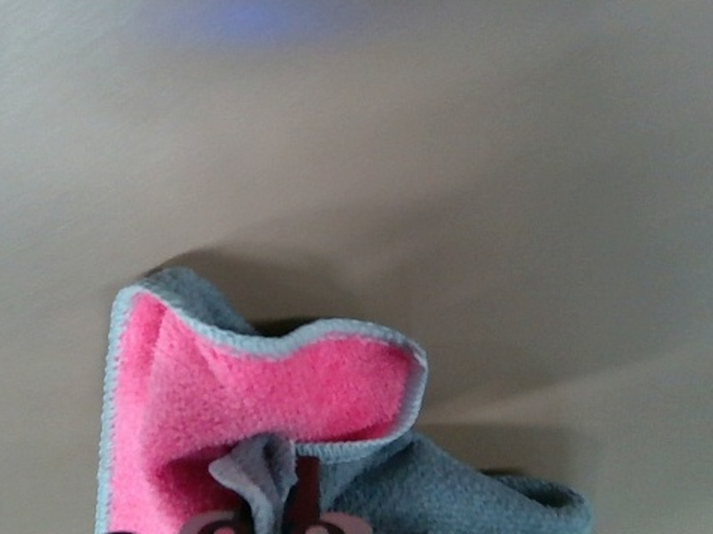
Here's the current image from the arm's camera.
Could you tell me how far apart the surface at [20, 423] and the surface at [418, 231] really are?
Somewhere around 13.2 cm.
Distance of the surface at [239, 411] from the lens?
It's roughly 14.0 cm from the lens.
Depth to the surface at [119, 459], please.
Estimated at 14.9 cm.
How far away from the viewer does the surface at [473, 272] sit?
Estimated at 16.8 cm.
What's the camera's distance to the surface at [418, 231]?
It's roughly 16.0 cm from the lens.
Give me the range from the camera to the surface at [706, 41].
Estimated at 14.9 cm.
